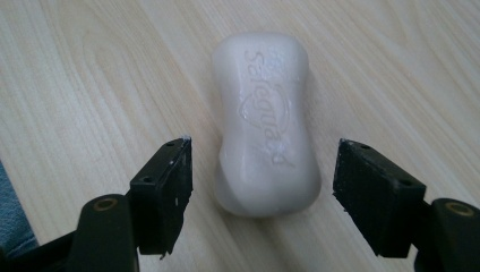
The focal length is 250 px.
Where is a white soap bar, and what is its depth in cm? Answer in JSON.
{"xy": [267, 184], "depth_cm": 10.9}
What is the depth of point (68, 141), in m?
0.14
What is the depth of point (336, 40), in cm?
15.8
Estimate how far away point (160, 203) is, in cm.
6.6
